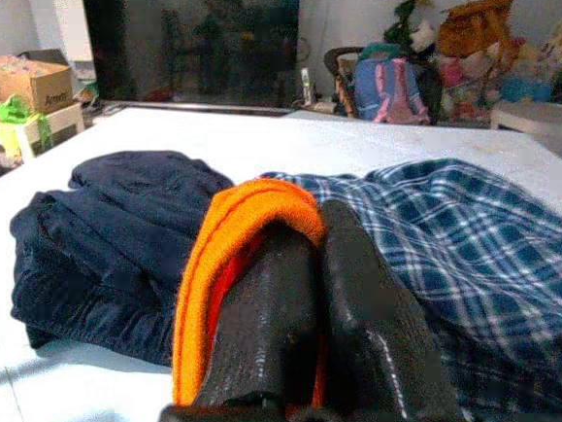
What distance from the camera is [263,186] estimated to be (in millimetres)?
78

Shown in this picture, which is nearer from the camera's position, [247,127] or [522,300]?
[522,300]

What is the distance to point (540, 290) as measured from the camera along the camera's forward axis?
0.20 metres

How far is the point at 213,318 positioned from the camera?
0.07 meters

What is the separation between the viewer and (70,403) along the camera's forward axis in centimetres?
22.5

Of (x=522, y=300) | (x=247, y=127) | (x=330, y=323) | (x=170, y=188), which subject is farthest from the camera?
(x=247, y=127)

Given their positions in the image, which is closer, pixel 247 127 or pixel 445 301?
pixel 445 301

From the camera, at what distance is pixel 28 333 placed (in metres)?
0.26

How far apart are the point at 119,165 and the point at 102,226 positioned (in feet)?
0.35

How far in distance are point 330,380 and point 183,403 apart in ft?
0.09

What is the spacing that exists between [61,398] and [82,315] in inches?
1.95

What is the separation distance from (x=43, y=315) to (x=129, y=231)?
78mm

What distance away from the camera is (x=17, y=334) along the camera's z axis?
0.873 feet

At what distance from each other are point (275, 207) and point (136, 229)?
0.825ft

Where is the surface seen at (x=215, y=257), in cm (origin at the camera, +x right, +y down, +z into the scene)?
(-1.1, 0.8, 6.8)

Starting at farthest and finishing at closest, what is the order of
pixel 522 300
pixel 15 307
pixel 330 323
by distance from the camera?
pixel 15 307
pixel 522 300
pixel 330 323

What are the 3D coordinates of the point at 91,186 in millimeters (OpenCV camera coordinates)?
(-168, -22, 345)

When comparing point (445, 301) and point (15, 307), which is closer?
point (445, 301)

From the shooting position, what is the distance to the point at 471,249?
22.4cm

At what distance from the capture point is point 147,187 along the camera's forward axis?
1.150 ft

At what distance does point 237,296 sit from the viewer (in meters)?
0.07

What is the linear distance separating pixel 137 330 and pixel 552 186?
54.9 cm

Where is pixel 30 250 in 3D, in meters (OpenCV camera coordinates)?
(-0.176, 0.028, 0.272)
